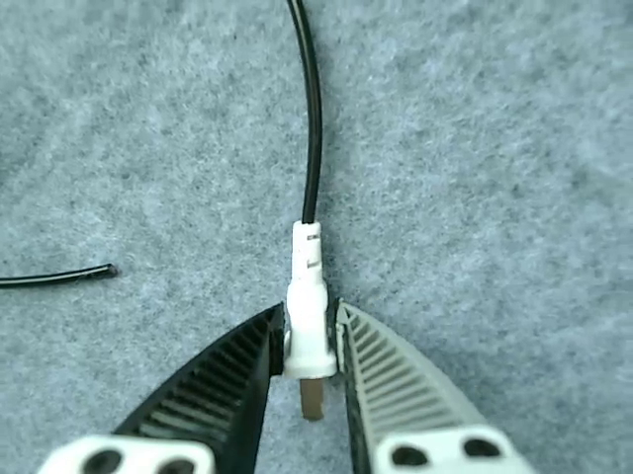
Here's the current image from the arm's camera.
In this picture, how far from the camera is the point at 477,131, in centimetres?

11.1 centimetres

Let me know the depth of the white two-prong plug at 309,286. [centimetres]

11.7 centimetres

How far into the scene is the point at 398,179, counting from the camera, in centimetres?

11.7 centimetres

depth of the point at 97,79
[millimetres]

120 millimetres

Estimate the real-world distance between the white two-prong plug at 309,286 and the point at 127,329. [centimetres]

6.8 centimetres

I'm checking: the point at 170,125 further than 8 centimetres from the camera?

Yep

